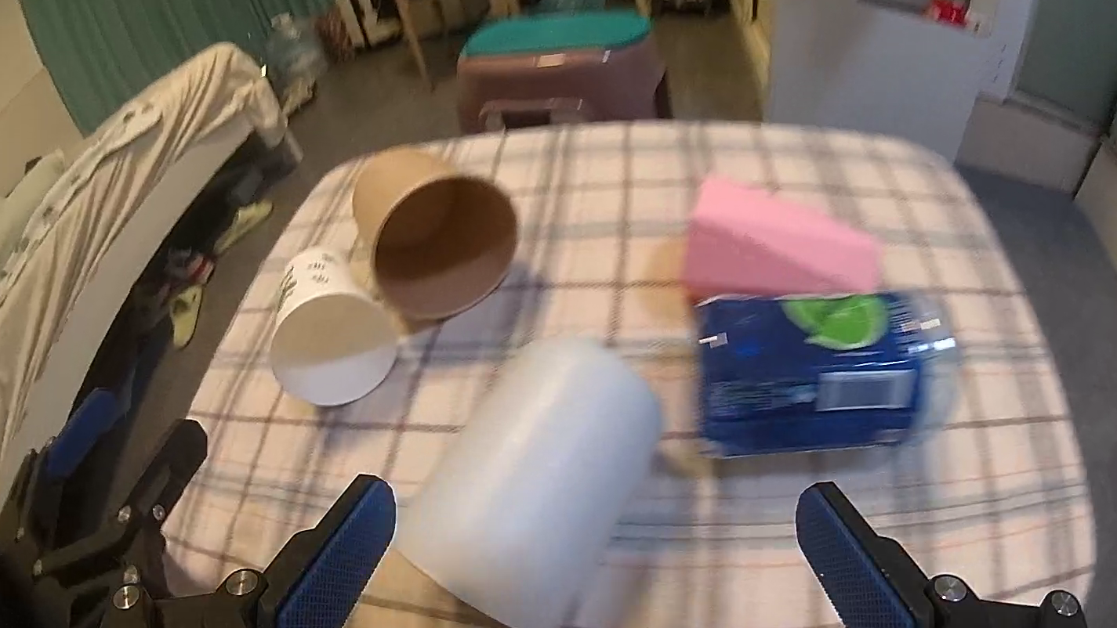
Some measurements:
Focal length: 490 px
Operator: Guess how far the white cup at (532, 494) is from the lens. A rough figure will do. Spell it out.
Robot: one hundred forty-seven millimetres
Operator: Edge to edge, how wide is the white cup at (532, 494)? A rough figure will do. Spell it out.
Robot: sixty-four millimetres
